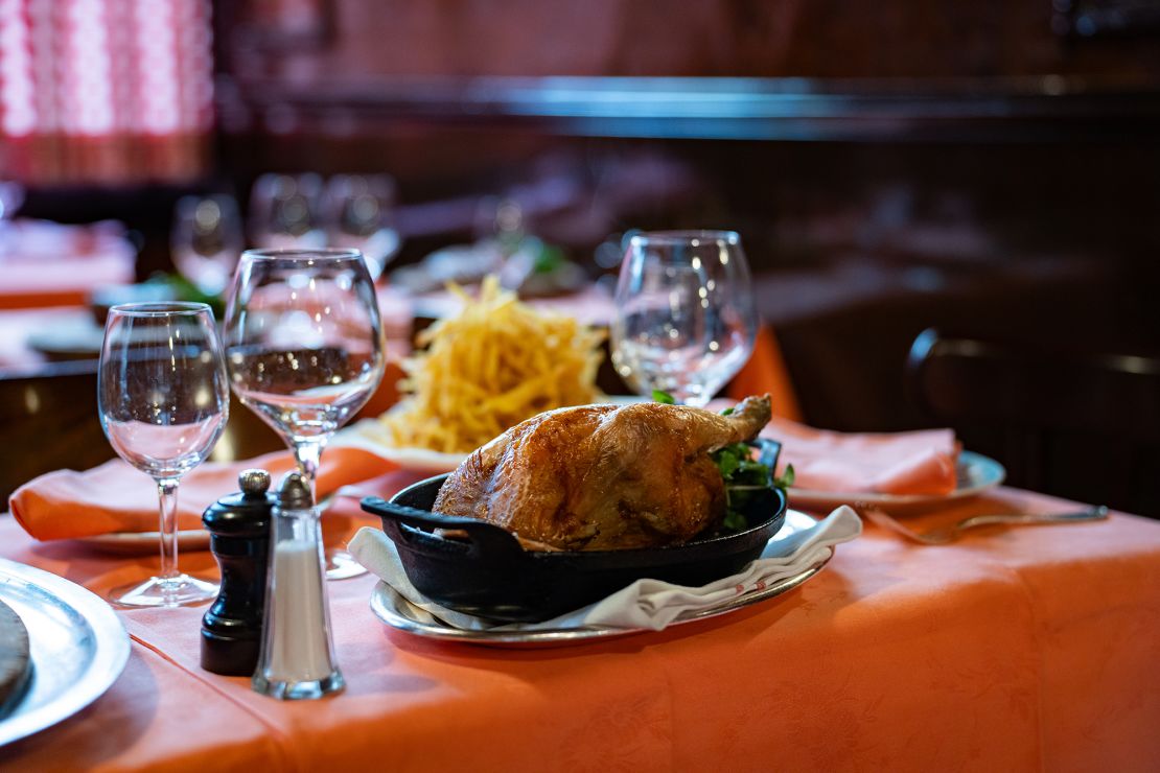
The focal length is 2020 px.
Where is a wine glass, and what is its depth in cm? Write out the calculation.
Pixel: (304, 349)
Opposite edges: (293, 250), (332, 579)
Apparent size = sqrt((332 - 293)**2 + (579 - 250)**2) = 331 px
Physical size ~ 22.6 cm
Distance = focal length * physical size / apparent size = 2020 * 22.6 / 331 = 137.9 cm
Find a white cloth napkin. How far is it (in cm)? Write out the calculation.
Pixel: (641, 592)
Opposite edges: (362, 564), (860, 533)
Apparent size = sqrt((860 - 362)**2 + (564 - 533)**2) = 499 px
Physical size ~ 30.9 cm
Distance = focal length * physical size / apparent size = 2020 * 30.9 / 499 = 125.1 cm
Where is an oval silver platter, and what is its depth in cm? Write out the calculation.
Pixel: (576, 635)
Opposite edges: (388, 625), (830, 559)
Apparent size = sqrt((830 - 388)**2 + (625 - 559)**2) = 447 px
Physical size ~ 26.7 cm
Distance = focal length * physical size / apparent size = 2020 * 26.7 / 447 = 120.7 cm
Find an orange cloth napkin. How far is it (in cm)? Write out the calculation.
Pixel: (137, 493)
Opposite edges: (12, 514), (394, 465)
Apparent size = sqrt((394 - 12)**2 + (514 - 465)**2) = 385 px
Physical size ~ 28.0 cm
Distance = focal length * physical size / apparent size = 2020 * 28.0 / 385 = 146.9 cm
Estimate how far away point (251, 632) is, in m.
1.157
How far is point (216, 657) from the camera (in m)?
1.160
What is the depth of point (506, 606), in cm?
119.1
